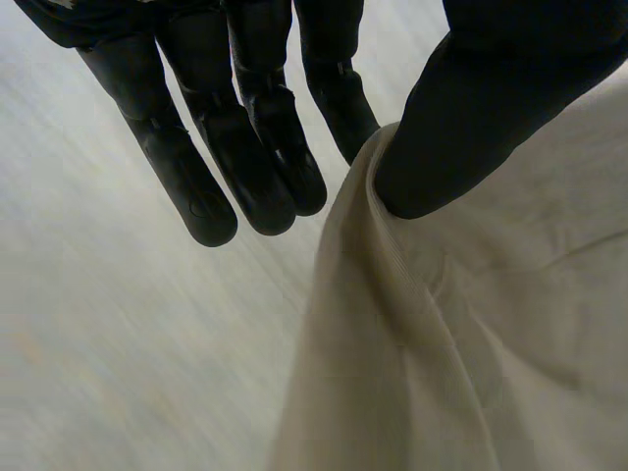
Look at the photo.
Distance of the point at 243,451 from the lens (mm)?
561 mm
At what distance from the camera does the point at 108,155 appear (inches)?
26.0 in
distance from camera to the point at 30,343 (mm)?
552 mm
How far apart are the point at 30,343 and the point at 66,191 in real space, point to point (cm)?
24.2 cm
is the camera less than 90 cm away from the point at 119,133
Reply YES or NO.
YES
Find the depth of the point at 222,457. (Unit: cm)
55.4 cm
